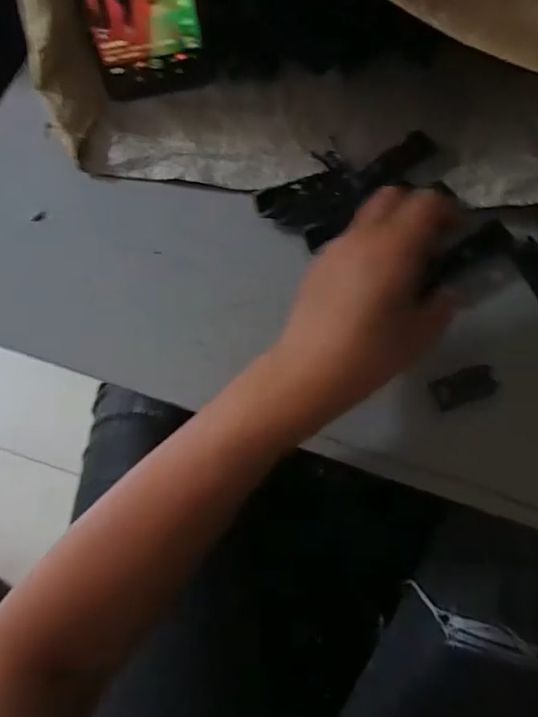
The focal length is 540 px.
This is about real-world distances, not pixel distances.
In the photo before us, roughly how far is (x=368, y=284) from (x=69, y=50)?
0.903ft

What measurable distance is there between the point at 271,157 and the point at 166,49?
0.108 metres

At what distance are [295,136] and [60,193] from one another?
0.176m

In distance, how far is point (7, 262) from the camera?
1.238 ft

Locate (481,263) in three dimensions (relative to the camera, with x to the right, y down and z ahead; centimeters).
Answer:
(14.5, -6.5, 35.9)

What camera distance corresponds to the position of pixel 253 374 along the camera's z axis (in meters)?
0.275

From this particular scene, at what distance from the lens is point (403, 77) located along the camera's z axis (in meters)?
0.381

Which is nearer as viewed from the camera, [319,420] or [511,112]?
[319,420]

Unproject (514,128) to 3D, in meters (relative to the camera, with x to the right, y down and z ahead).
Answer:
(0.171, -0.161, 0.354)

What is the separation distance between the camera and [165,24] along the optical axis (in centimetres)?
35.6

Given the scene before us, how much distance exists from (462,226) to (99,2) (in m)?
0.287

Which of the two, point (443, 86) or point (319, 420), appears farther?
point (443, 86)

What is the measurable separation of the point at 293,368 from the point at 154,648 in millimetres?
293

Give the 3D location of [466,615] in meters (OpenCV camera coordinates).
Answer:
(0.148, 0.189, 0.419)

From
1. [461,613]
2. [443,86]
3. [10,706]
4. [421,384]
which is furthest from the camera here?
[461,613]

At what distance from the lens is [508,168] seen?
35.5 centimetres

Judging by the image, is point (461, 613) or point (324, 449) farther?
point (461, 613)

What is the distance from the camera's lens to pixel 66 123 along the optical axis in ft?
1.237

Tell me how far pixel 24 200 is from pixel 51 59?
3.91 inches

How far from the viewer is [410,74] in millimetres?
379

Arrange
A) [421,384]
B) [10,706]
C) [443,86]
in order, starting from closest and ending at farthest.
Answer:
[10,706], [421,384], [443,86]

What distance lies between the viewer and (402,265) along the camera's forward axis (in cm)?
26.0

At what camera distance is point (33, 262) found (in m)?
0.379
